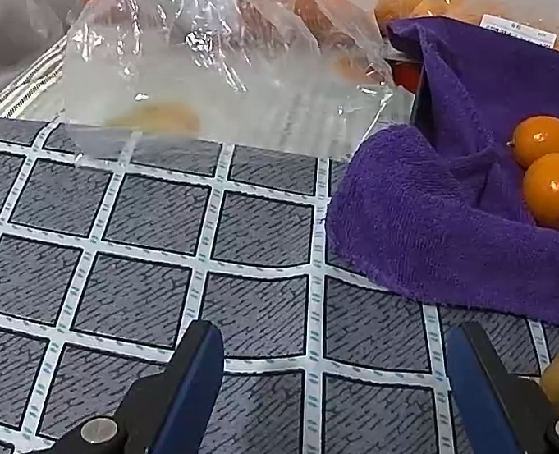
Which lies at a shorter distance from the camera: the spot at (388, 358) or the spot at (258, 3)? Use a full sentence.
Of the two, the spot at (388, 358) and the spot at (258, 3), the one nearest the camera is the spot at (388, 358).

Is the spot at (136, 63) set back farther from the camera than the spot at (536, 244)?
Yes.

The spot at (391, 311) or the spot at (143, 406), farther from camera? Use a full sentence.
Of the spot at (391, 311) and the spot at (143, 406), the one farther from the camera is the spot at (391, 311).

